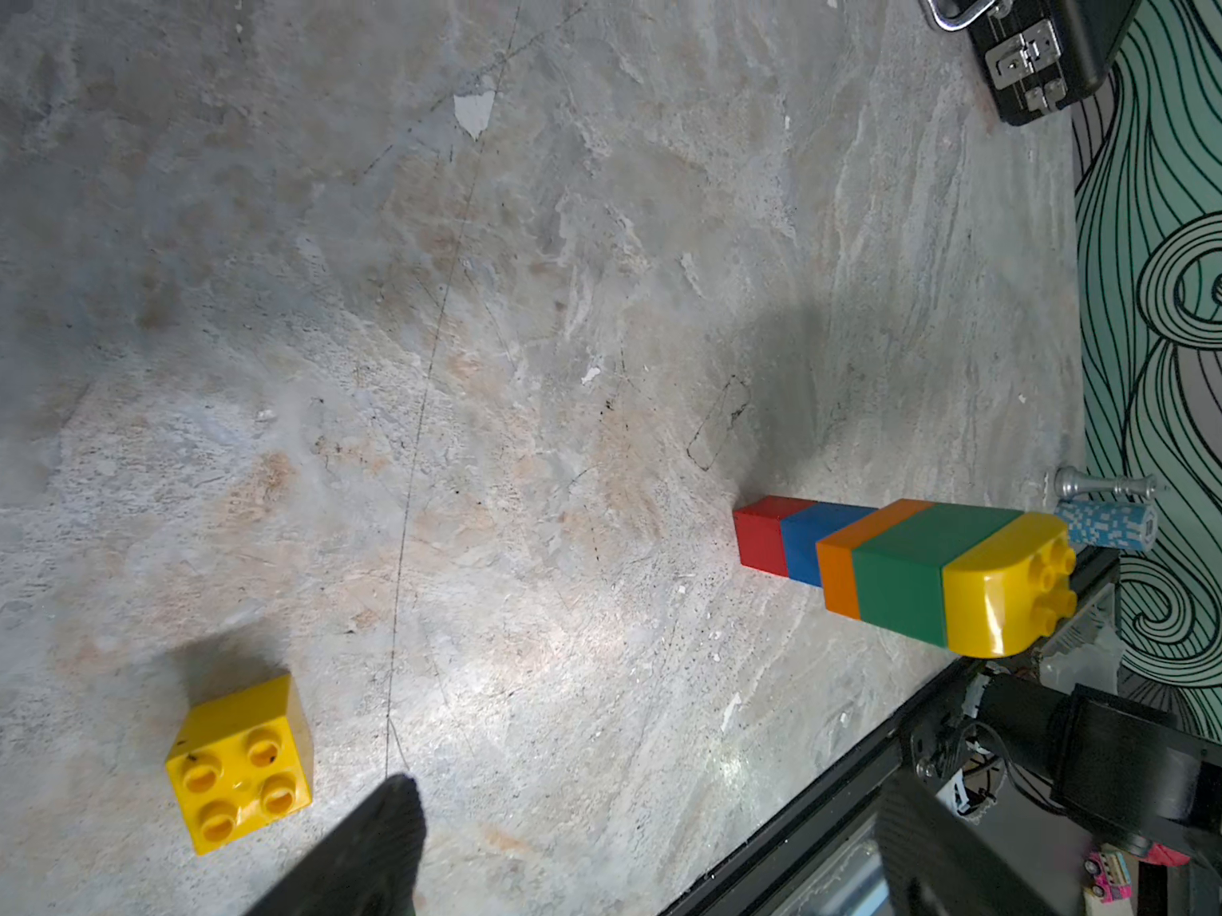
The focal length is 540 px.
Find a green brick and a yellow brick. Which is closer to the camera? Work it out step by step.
Green brick: at (900, 563), depth: about 20.9 cm
Yellow brick: at (240, 756), depth: about 17.1 cm
Compare the depths: 17.1 < 20.9
Answer: yellow brick
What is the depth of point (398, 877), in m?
0.085
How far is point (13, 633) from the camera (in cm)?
17.0
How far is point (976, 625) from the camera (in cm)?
19.0
